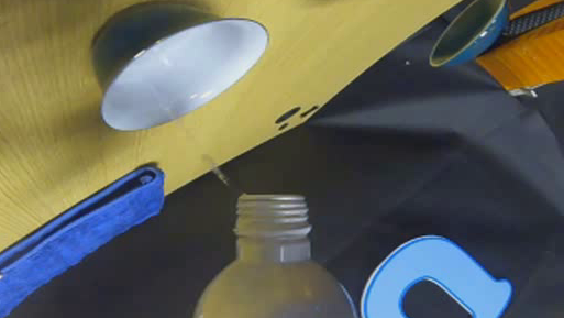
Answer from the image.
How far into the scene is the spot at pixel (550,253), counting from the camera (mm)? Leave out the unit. 503
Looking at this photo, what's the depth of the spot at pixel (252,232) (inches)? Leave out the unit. 4.6
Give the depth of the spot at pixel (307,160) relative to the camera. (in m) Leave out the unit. 0.610
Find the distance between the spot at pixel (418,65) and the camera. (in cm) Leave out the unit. 64.8
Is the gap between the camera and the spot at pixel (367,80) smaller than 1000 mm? yes
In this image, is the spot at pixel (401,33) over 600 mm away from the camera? no
